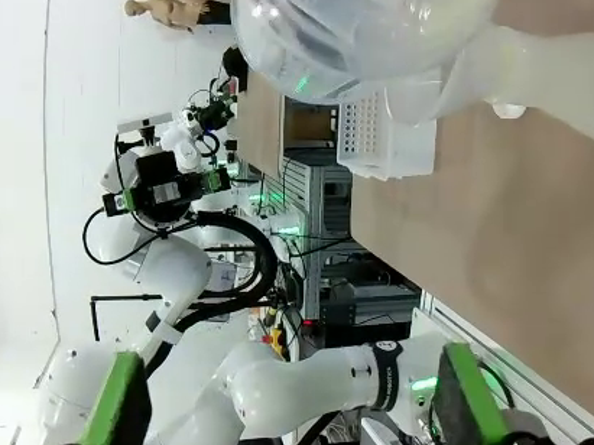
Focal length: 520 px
**What distance is the surface at x=578, y=416 from the camera at?
1. 1.59 metres 2. 0.96 metres 3. 0.35 metres 4. 0.57 metres**
4.

**Who's farther from the camera here, the surface at x=416, y=215 or the surface at x=324, y=312?
1. the surface at x=416, y=215 2. the surface at x=324, y=312**
2.

**The surface at x=125, y=55 — depth?
1. 2.37 metres 2. 4.53 metres**
2.

**Let me know the depth of the surface at x=265, y=405.
1. 0.74 metres 2. 0.48 metres**
1.

**Can you see whether the surface at x=38, y=132 or the surface at x=500, y=268 is farther from the camera?
1. the surface at x=500, y=268 2. the surface at x=38, y=132**
2.

